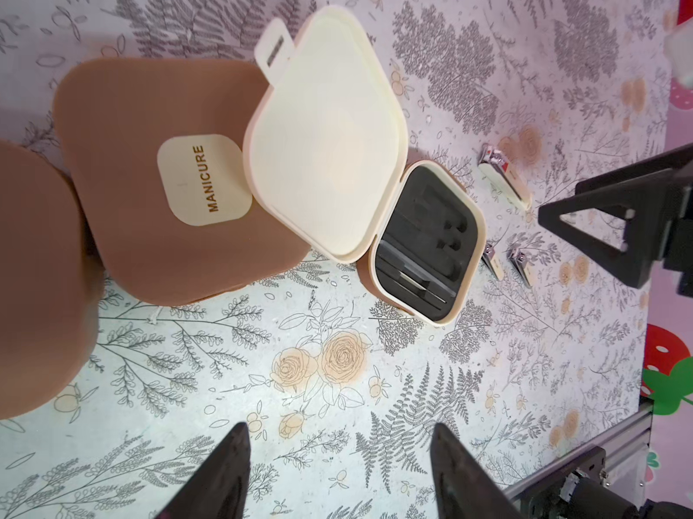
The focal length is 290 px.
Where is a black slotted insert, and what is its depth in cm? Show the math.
Pixel: (429, 224)
Endpoints: (403, 302), (452, 191)
Size in pixels = sqrt((452 - 403)**2 + (302 - 191)**2) = 121 px
Actual size ~ 9.5 cm
Depth = focal length * actual size / size in pixels = 290 * 9.5 / 121 = 22.8 cm
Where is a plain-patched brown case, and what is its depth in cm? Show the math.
Pixel: (5, 313)
Endpoints: (21, 147), (21, 414)
Size in pixels = 414 - 147 = 267 px
Actual size ~ 10.0 cm
Depth = focal length * actual size / size in pixels = 290 * 10.0 / 267 = 10.9 cm
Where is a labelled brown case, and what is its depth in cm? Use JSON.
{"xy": [126, 135], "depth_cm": 12.7}
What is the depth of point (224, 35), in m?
0.164
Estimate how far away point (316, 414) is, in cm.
21.0
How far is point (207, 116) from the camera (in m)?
0.140
